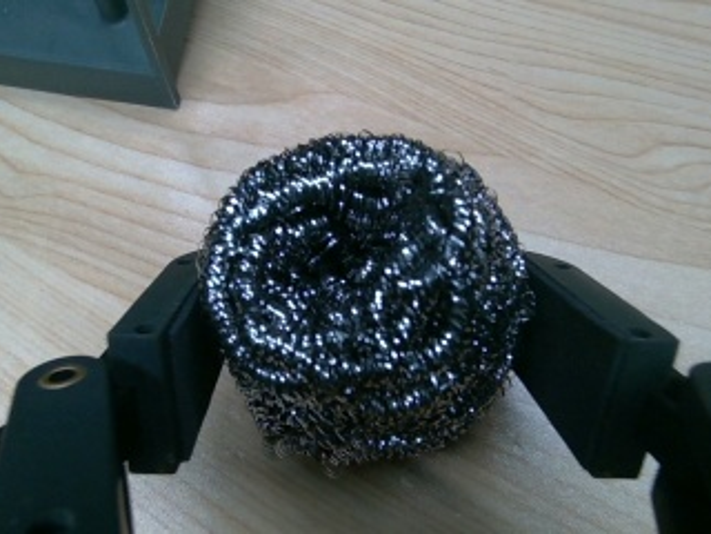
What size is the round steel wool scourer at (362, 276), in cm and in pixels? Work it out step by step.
True span ≈ 5.1 cm
Edges: (312, 141), (427, 447)
Apparent span = sqrt((427 - 312)^2 + (447 - 141)^2) = 327 px
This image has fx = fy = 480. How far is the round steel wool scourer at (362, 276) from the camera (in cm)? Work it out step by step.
Distance = focal length * true span / apparent span = 480 * 5.1 / 327 = 7.5 cm
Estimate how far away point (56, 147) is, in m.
0.143
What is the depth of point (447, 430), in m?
0.076
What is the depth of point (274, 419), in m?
0.074
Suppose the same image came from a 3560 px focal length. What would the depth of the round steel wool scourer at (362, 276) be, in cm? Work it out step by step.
Distance = focal length * true span / apparent span = 3560 * 5.1 / 327 = 55.5 cm
